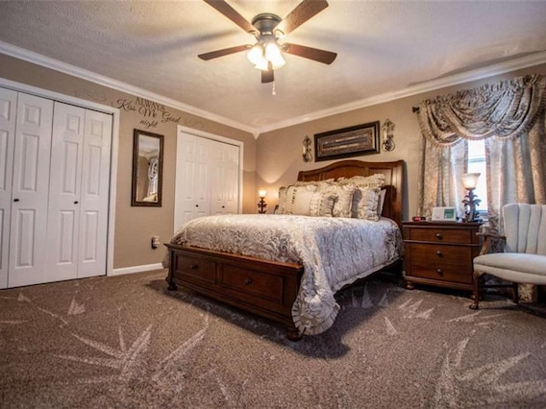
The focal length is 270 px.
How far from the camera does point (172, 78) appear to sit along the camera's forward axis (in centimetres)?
324

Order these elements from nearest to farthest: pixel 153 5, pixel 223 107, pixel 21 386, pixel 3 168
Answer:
pixel 21 386 → pixel 153 5 → pixel 3 168 → pixel 223 107

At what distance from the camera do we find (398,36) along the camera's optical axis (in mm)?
2445

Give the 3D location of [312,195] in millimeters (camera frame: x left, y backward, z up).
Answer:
(-463, -3146, 107)

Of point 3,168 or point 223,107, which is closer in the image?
point 3,168

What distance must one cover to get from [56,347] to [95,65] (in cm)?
289

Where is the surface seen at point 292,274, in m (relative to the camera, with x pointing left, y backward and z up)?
(-0.12, -1.71, -0.44)

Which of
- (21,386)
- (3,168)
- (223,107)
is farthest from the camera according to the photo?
(223,107)

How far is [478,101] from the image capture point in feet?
9.66

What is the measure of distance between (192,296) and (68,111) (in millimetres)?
2532

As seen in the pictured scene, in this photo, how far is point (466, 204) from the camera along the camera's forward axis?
2789 mm

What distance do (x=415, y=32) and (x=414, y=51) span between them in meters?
0.32

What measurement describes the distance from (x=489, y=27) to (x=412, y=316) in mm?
2506

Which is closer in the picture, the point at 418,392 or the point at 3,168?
the point at 418,392

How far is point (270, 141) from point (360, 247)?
10.4 feet

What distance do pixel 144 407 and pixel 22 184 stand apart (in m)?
2.81

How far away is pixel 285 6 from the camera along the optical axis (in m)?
2.09

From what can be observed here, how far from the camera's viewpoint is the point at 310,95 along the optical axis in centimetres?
371

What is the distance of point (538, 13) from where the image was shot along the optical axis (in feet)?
7.05

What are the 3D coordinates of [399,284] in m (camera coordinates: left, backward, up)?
(-1.44, -3.08, -0.91)

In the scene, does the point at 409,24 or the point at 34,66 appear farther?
the point at 34,66

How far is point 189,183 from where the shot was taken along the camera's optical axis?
164 inches

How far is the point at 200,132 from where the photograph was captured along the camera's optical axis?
4.29 m
